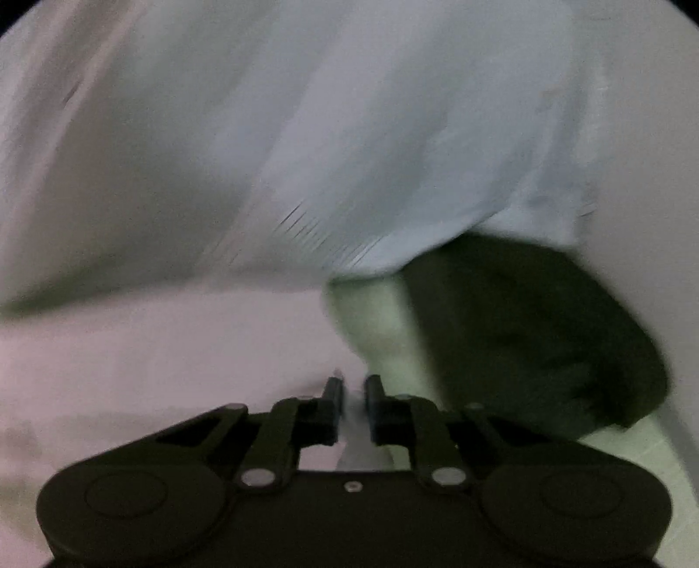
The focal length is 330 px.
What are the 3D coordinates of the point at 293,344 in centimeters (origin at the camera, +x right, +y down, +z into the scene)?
(-6.0, 3.9, 30.4)

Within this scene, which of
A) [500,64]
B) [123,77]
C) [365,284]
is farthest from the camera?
[365,284]

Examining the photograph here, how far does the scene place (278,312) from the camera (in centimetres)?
33.8

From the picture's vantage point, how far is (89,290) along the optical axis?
325 mm

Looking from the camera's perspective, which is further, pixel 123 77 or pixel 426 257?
pixel 426 257

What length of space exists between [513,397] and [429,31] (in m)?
0.323

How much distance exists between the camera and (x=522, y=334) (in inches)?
8.67

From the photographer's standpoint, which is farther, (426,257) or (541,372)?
(426,257)

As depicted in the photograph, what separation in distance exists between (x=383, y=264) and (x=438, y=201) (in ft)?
0.310

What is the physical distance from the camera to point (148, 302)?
33.9 centimetres

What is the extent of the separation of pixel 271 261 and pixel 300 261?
0.031 m

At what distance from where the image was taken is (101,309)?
1.066 feet

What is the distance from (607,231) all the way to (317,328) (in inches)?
14.62

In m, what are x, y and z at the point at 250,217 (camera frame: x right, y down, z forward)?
(-0.107, -0.087, 0.309)

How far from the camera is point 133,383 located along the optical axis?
242 mm

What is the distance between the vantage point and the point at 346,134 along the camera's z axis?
0.890 ft

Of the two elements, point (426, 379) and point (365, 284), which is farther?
point (365, 284)

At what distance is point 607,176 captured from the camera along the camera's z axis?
0.288m

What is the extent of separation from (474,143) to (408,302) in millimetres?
189

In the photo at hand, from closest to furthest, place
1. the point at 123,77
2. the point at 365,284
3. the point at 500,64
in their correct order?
the point at 123,77 < the point at 500,64 < the point at 365,284

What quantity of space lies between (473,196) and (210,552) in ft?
1.244

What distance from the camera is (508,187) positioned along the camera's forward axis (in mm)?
347

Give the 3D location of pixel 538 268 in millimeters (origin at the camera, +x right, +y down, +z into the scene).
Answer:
(194, -38, 306)
